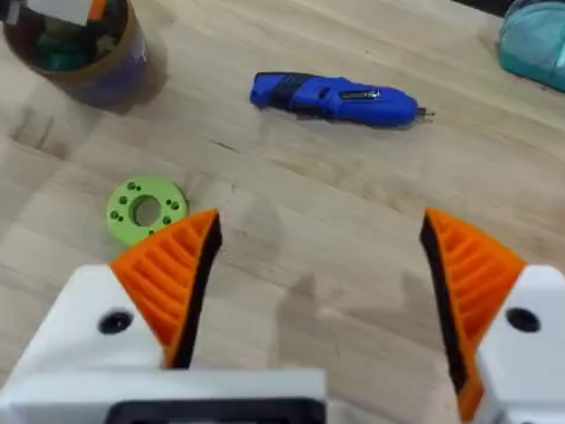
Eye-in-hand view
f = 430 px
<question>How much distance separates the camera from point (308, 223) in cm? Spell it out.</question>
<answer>fifty-three centimetres</answer>
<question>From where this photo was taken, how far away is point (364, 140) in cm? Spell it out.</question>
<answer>fifty-five centimetres</answer>
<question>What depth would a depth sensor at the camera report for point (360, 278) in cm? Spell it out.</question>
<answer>fifty-one centimetres</answer>
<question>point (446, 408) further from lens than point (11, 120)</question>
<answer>no</answer>
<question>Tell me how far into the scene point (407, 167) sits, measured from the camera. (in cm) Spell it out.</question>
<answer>fifty-four centimetres</answer>
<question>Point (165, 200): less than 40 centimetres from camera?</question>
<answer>no</answer>
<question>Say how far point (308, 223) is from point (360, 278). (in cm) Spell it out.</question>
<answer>nine centimetres</answer>
